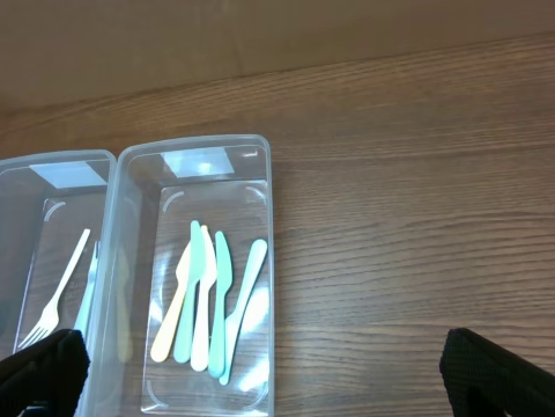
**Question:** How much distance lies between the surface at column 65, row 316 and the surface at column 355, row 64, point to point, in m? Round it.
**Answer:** ~0.55 metres

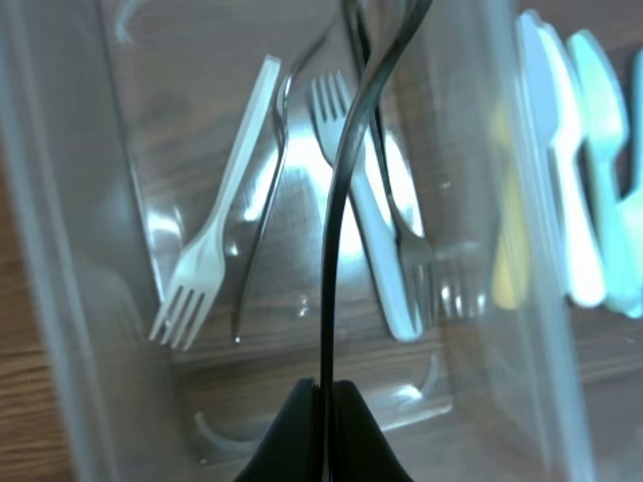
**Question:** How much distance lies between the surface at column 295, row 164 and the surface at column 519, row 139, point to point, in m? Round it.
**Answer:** ~0.14 metres

